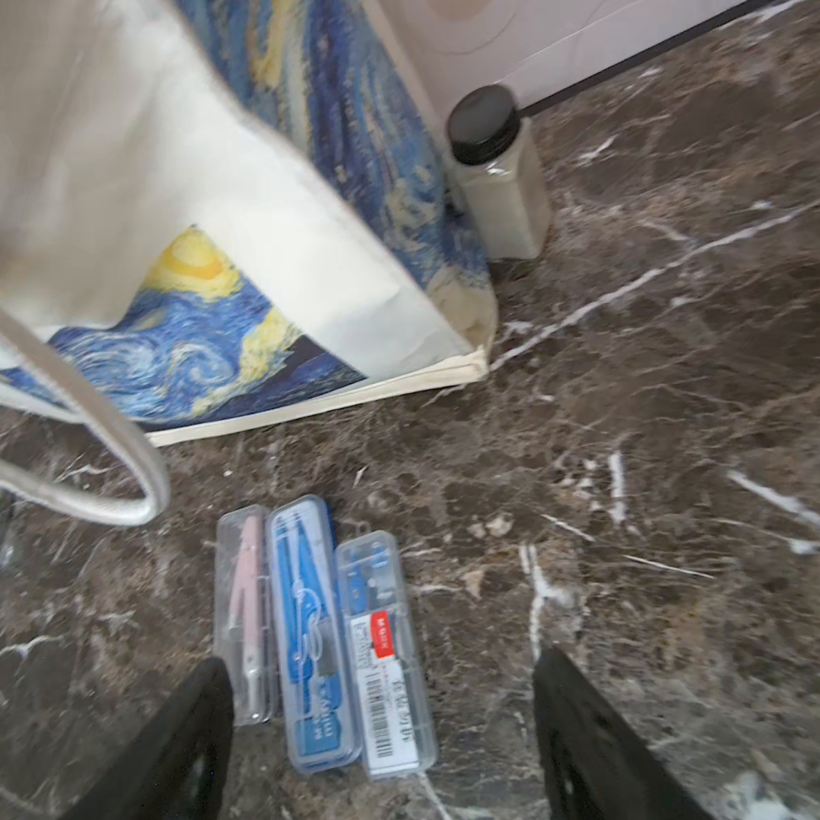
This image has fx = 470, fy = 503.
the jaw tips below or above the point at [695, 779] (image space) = above
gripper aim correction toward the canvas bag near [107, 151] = left: 84mm, then up: 91mm
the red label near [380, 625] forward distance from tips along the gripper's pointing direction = 138mm
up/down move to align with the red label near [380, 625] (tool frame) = down: 148mm
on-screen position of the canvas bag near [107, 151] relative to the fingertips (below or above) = above
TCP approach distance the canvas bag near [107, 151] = 95mm
